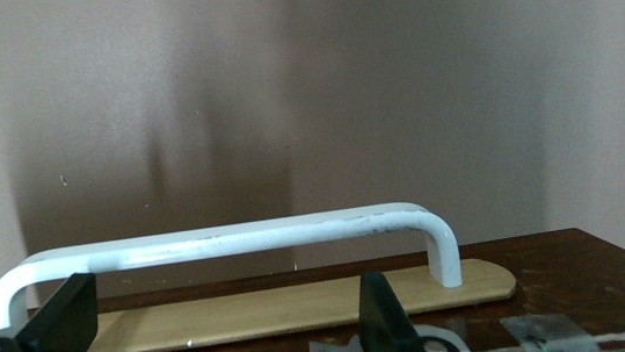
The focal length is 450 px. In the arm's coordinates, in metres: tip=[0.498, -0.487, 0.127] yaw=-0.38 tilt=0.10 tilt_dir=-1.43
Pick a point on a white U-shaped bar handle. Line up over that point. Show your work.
White U-shaped bar handle: at (230, 241)
Where the gripper would land: (231, 174)
Offset right in the picture ≈ 0.001 m
Offset up in the picture ≈ 0.019 m, after correcting for the viewing angle (in raw pixels, the point is below the landing spot)
Picture right, in the arm's axes = (cos(yaw), sin(yaw)) = (cos(-0.38), sin(-0.38)) = (0.929, -0.371)
Picture up, in the arm's axes = (-sin(yaw), cos(yaw)) = (0.371, 0.929)
Move = offset right × picture right + offset up × picture up = 0.001 × (0.929, -0.371) + 0.019 × (0.371, 0.929) = (0.008, 0.017) m
Goal = tip + move = (0.498, -0.487) + (0.008, 0.017) = (0.506, -0.470) m
Distance to move = √(0.008² + 0.017²) = 0.019 m
Already lined up (within 0.02 m)? 0.019 < 0.02, so yes
